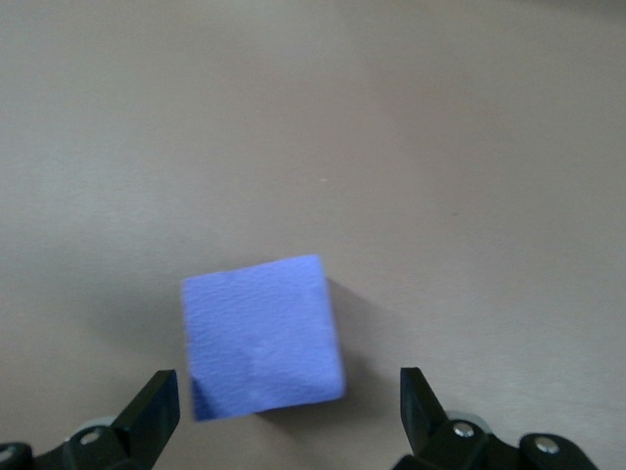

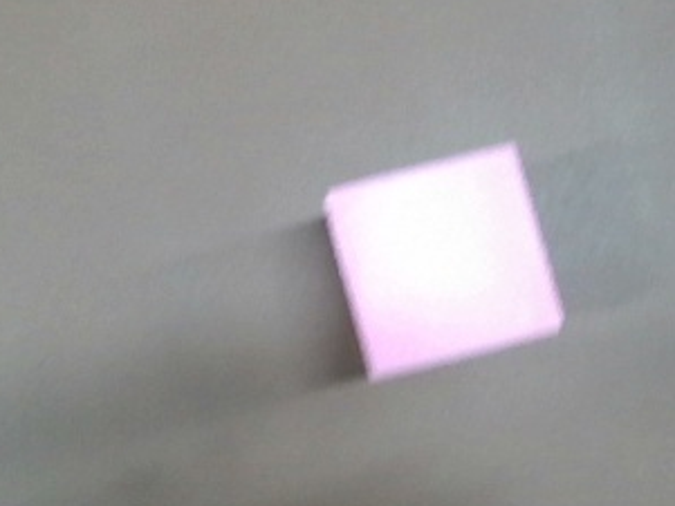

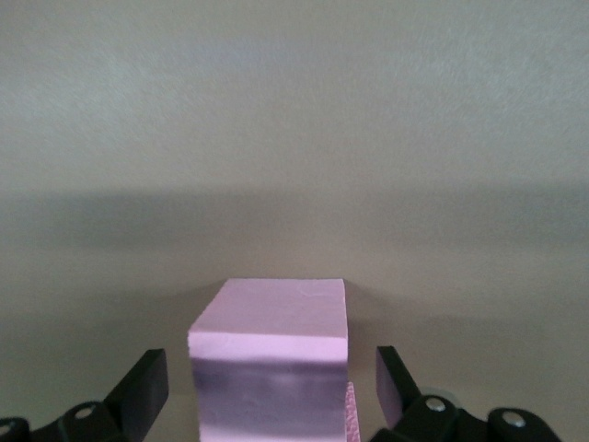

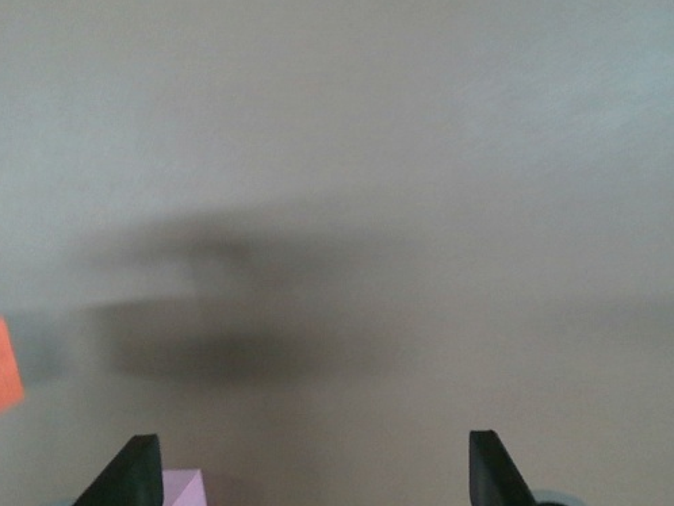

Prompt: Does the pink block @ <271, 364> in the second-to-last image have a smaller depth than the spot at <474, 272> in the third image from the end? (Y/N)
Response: Y.

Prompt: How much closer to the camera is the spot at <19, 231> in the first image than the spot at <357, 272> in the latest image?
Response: 6.9 inches.

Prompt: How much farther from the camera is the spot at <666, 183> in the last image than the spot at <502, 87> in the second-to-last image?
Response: 8.1 inches.

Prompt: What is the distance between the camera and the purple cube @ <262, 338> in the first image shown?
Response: 5.9 inches.

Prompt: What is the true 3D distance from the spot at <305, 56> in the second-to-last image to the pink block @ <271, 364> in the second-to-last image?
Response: 5.3 inches.

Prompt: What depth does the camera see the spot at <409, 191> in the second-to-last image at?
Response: 6.9 inches.

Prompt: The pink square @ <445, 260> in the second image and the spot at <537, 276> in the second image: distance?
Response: 1.1 inches.

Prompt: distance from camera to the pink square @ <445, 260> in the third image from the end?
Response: 10.5 inches.

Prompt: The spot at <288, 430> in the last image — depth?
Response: 17.5 inches.

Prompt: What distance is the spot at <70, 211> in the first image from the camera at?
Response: 9.4 inches.

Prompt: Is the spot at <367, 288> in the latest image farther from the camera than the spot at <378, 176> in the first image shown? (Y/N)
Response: Y.

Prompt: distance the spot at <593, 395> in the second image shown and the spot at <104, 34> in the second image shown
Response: 9.0 inches.

